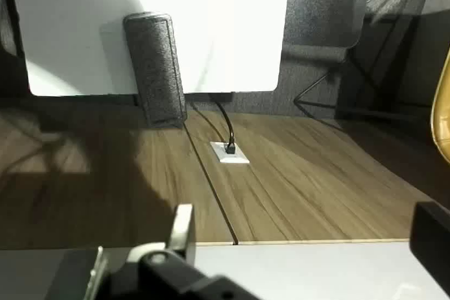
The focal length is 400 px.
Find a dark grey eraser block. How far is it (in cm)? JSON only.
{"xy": [148, 25], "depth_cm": 44.5}
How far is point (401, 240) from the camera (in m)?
0.840
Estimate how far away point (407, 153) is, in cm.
139.4
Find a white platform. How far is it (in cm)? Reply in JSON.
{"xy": [227, 11], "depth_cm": 46.1}
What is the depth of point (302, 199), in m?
0.951
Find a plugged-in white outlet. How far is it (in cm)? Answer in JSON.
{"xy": [227, 159], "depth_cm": 111.2}
